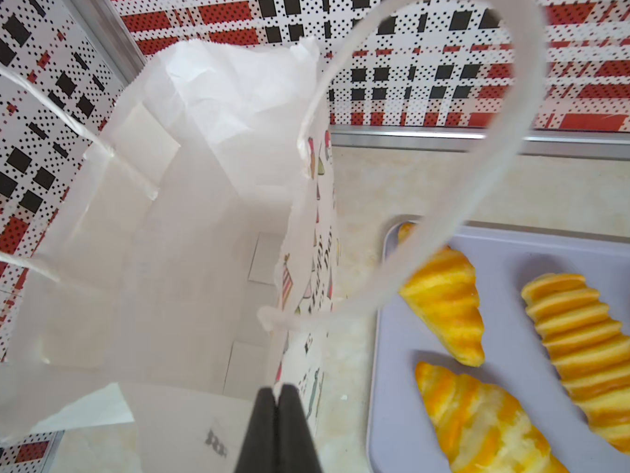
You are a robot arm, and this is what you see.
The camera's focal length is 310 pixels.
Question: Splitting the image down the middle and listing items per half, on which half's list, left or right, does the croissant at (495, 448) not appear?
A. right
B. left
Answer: B.

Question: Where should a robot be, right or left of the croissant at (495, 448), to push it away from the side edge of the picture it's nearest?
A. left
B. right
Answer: B.

